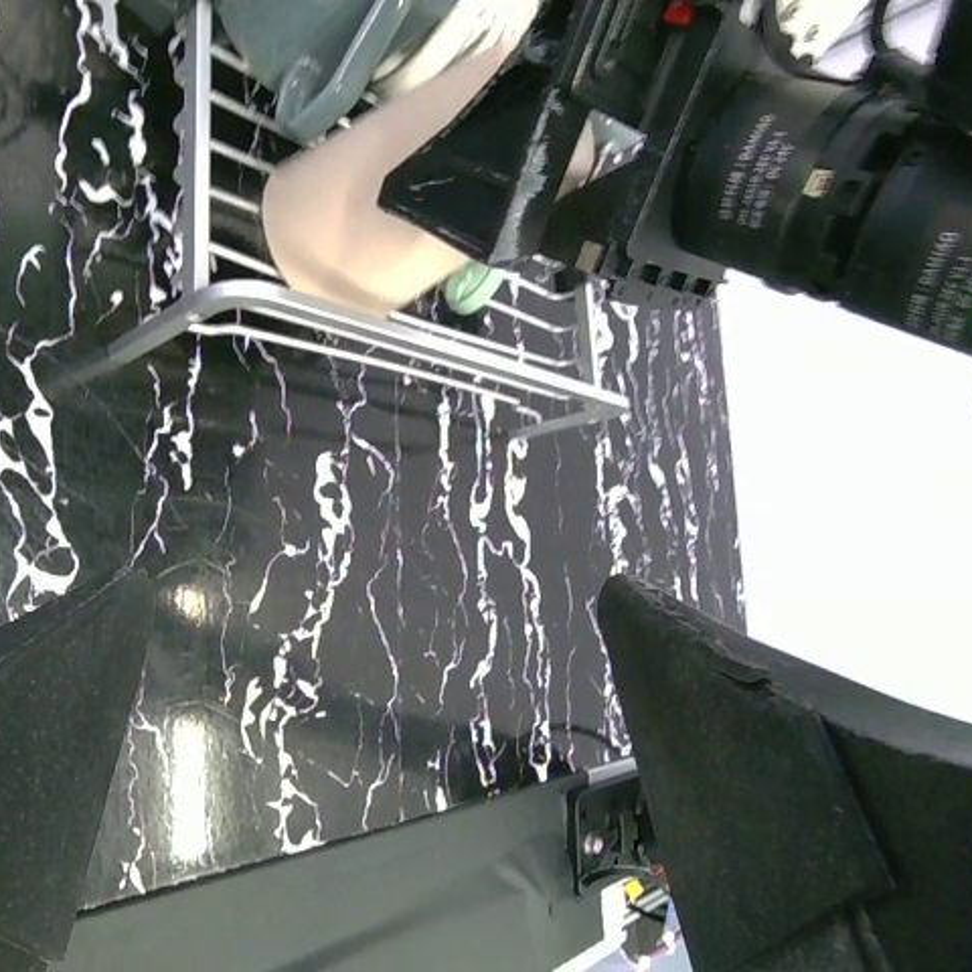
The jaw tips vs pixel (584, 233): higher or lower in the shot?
lower

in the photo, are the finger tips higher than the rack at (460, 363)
no

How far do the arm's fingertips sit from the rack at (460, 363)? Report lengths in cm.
25.3

